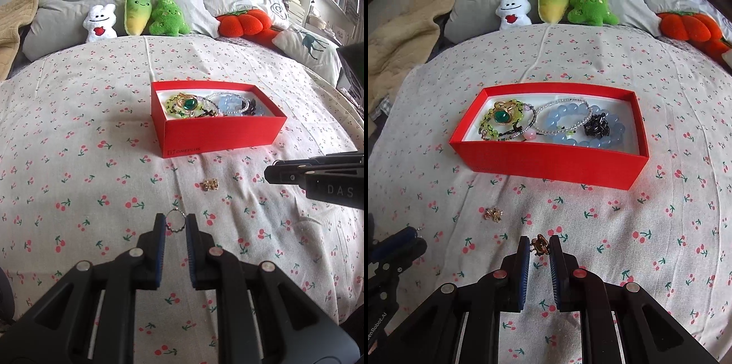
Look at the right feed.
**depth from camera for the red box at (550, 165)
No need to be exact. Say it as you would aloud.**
one hundred fifty-one millimetres

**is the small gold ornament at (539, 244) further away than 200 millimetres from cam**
no

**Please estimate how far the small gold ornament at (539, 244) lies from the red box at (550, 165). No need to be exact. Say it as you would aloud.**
sixty-eight millimetres

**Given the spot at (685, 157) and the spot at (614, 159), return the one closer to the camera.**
the spot at (614, 159)

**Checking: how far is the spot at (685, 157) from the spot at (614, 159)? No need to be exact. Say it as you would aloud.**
one hundred twenty-nine millimetres

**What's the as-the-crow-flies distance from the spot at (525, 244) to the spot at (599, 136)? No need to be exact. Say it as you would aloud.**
one hundred eleven millimetres

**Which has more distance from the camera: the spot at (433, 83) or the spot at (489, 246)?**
the spot at (433, 83)

